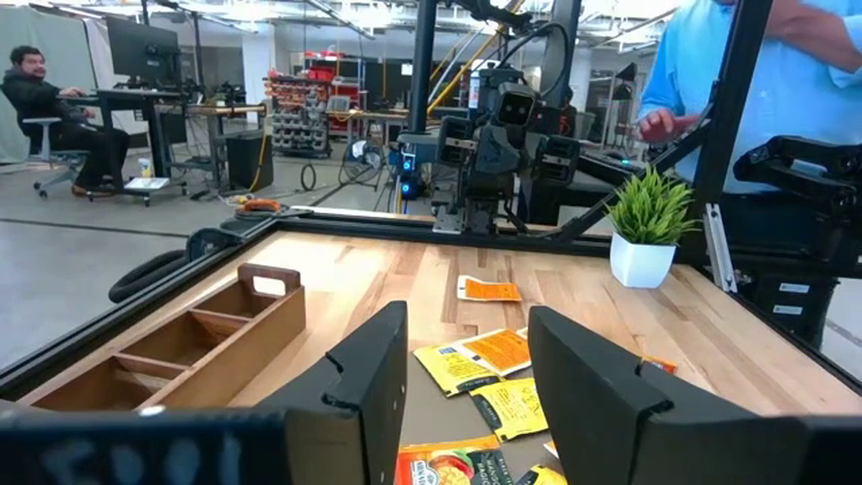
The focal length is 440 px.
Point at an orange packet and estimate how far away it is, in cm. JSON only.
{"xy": [477, 290], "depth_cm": 54.8}
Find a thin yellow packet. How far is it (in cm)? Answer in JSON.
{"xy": [504, 399], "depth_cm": 34.4}
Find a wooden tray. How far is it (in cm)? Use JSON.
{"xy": [208, 364], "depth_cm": 31.0}
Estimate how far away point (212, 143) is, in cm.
344.4
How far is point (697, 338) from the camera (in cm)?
46.8
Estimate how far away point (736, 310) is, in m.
0.532
